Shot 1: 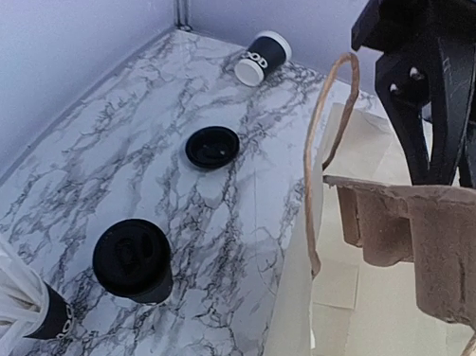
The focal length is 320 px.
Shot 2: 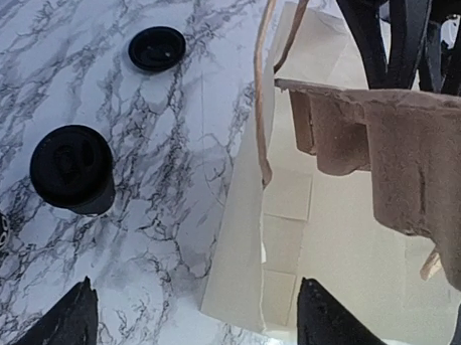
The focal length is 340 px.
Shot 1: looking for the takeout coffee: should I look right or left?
left
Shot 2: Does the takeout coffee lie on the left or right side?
left
